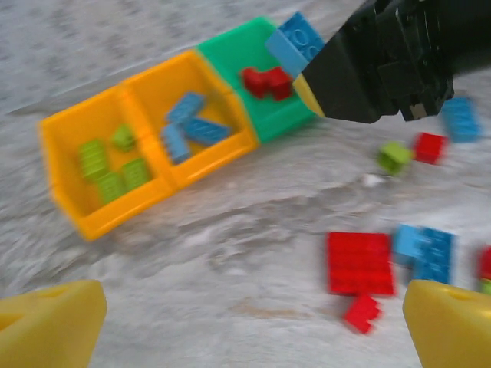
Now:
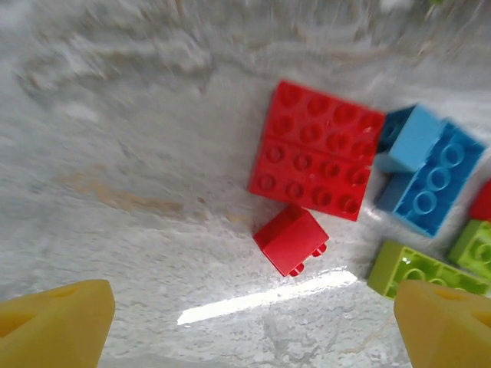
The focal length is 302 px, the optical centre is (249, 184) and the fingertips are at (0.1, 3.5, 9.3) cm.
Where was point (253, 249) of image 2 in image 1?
[342, 329]
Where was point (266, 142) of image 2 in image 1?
[331, 263]
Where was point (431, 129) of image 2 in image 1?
[415, 234]
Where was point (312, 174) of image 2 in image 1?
[360, 274]
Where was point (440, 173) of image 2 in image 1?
[438, 256]
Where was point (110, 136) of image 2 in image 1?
[251, 281]
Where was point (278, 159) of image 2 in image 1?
[340, 270]
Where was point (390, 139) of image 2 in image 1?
[394, 245]
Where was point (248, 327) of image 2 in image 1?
out of view
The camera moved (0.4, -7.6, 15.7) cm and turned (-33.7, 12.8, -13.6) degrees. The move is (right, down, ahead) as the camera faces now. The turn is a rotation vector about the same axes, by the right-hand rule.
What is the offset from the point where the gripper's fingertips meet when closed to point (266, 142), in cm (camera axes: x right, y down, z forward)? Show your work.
Match in image 1: (331, 263)
Lens distortion: small
Without the rotation = (331, 263) rotated by (33.7, -12.8, 13.6) degrees = (262, 90)
Parallax in y = 90 - 142 = -52 px
Pixels from centre = 90 - 184 = -94 px
Depth = (focal length * move down - pixels from centre * move ahead) / parallax = (302 * (-7.6) - (-94) * 15.7) / (-52) = (-2295.2 - (-1475.8)) / (-52) = -819.4 / (-52) = 15.8 cm
Right of the camera = (x - centre x) * depth / focal length = (266 - 249) * 15.8 / 302 = 0.9 cm
Down from the camera = (y - centre y) * depth / focal length = (142 - 184) * 15.8 / 302 = -2.2 cm
From the fingertips = (right, down, depth) - fingertips = (0.9, -2.2, 15.8) - (0.1, 3.5, 9.3) = (0.8, -5.7, 6.5) cm
Is that point where the fingertips would close? no
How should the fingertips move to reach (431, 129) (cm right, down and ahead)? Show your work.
Match in image 1: (415, 234)
Lens distortion: small
Without the rotation = (415, 234) rotated by (33.7, -12.8, 13.6) degrees = (346, 83)
Parallax in x = 346 - 431 = -85 px
Pixels from centre = 346 - 249 = 97 px
Depth = (focal length * move right - pixels from centre * move ahead) / parallax = (302 * 0.4 - 97 * 15.7) / (-85) = (120.8 - 1522.9) / (-85) = -1402.1 / (-85) = 16.5 cm
Right of the camera: about 10.1 cm
Down from the camera: about -3.0 cm
From the fingertips = (right, down, depth) - fingertips = (10.1, -3.0, 16.5) - (0.1, 3.5, 9.3) = (10.0, -6.5, 7.2) cm
Is that point where the fingertips would close? no
